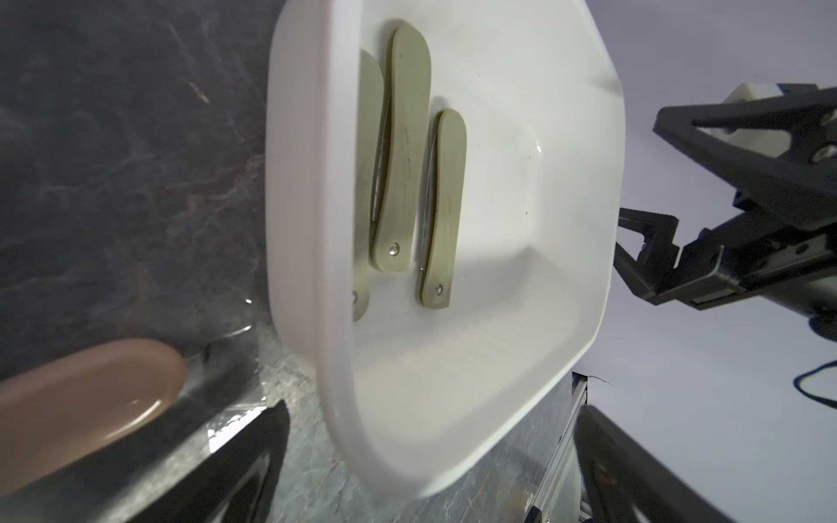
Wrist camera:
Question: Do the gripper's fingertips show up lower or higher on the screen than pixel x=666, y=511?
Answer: higher

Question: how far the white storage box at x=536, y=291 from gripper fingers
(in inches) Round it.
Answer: 6 in

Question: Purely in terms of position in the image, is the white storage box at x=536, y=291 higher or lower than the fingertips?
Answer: higher

